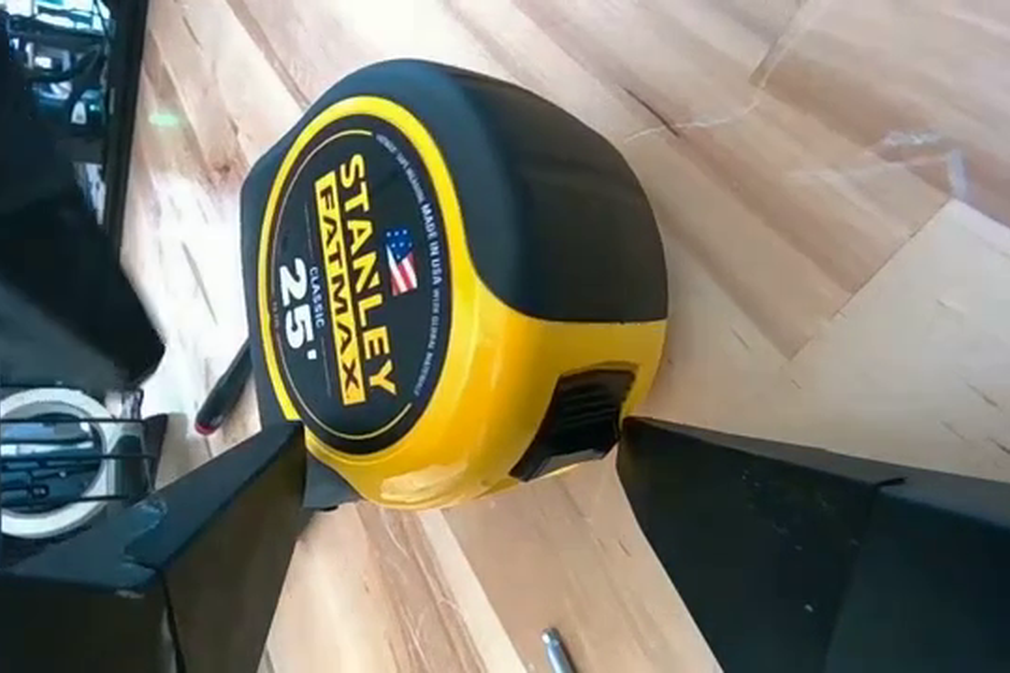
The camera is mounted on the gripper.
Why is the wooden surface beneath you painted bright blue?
The wooden surface isn't blue; it's a light tan-brown with visible wood grain.
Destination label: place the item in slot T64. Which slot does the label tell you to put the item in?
Slot T64
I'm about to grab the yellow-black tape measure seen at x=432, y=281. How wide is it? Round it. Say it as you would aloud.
Eight centimetres
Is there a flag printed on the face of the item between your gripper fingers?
Yes, a small American flag is printed on it.
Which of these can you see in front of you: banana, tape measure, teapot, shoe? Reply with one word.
Tape measure
